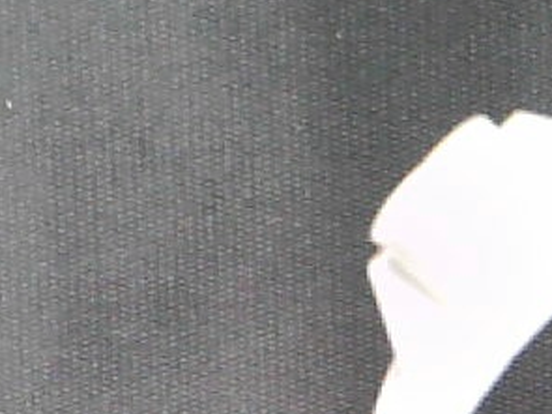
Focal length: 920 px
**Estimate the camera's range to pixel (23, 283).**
9.8 in

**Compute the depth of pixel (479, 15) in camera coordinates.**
8.9 in

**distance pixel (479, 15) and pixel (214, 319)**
4.0 in

